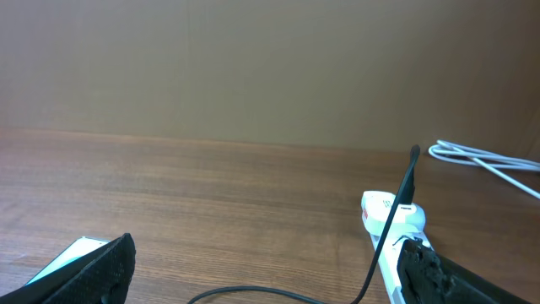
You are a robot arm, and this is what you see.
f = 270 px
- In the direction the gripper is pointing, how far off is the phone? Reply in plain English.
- Looks like 18.1 cm.
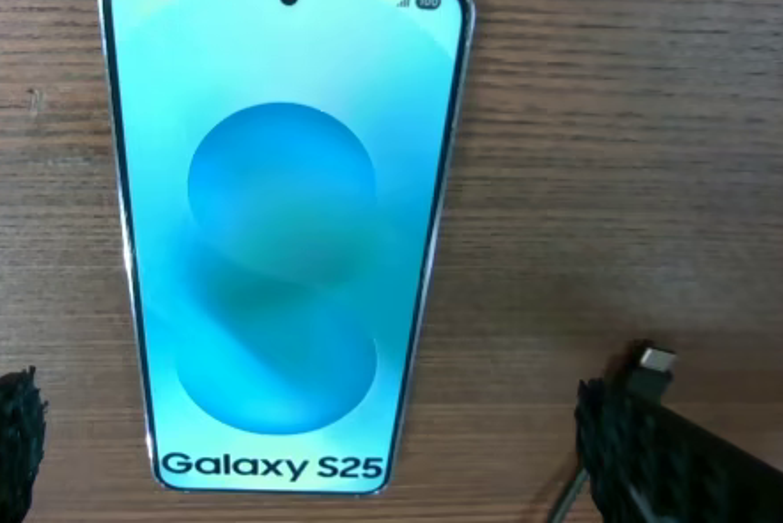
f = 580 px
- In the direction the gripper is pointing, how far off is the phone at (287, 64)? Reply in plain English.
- Looks like 4.2 cm.
